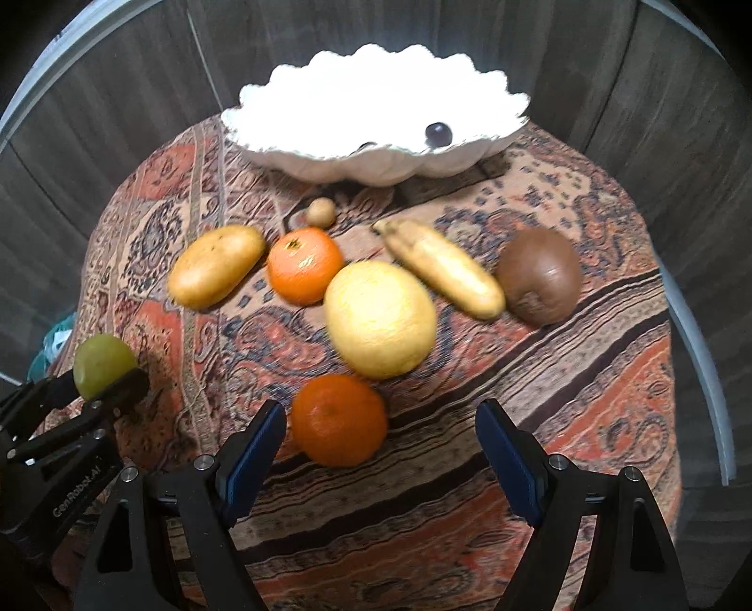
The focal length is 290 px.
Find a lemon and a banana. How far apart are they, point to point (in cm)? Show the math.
Lemon: pixel (379, 312), depth ≈ 12.4 cm
Banana: pixel (416, 245), depth ≈ 16.9 cm
Difference across the image ≈ 4.8 cm
Depth difference = 16.9 - 12.4 = 4.5 cm
Straight-line distance = √(difference across the image² + depth difference²) = √(4.8² + 4.5²) = 6.6 cm
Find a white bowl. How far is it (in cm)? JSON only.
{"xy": [306, 124], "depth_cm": 25.6}
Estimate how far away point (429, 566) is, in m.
0.116
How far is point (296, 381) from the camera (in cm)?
16.0
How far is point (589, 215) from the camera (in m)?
0.208
